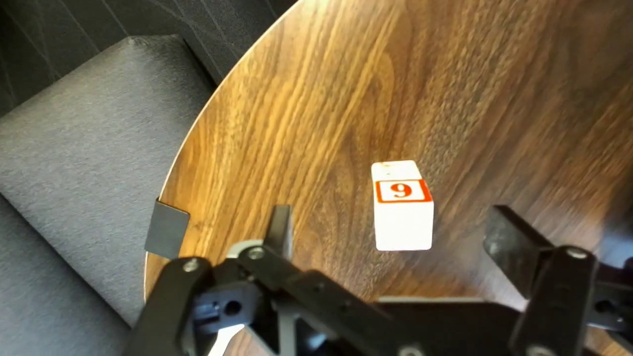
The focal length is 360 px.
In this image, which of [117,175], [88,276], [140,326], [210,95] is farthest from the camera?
[88,276]

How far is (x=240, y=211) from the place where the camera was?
0.274 m

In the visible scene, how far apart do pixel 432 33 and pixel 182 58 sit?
0.972m

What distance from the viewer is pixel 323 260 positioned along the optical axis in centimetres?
28.8

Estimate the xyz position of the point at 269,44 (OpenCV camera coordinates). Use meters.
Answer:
(-0.030, -0.082, 0.220)

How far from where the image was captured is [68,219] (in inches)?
41.49

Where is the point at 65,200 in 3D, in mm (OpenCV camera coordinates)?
(-713, 57, 1024)

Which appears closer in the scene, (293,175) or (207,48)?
(293,175)

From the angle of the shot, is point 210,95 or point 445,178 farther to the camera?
point 210,95

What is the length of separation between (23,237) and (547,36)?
4.277 feet

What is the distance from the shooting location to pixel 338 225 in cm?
27.2

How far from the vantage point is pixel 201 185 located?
0.266 m

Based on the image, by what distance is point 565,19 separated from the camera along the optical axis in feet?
0.663

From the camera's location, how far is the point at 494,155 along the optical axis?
24.0 cm

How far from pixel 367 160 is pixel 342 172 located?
0.75 inches

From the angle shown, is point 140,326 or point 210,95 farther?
point 210,95

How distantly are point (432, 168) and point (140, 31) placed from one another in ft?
4.148

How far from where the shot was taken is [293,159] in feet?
0.826

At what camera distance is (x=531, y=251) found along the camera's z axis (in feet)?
0.416

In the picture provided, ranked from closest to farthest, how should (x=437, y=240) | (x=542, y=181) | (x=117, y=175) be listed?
1. (x=542, y=181)
2. (x=437, y=240)
3. (x=117, y=175)

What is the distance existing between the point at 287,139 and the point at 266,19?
1.037 metres

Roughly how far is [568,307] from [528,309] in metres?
0.011

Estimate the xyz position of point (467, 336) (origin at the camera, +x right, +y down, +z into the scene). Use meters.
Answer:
(0.034, 0.036, 0.084)
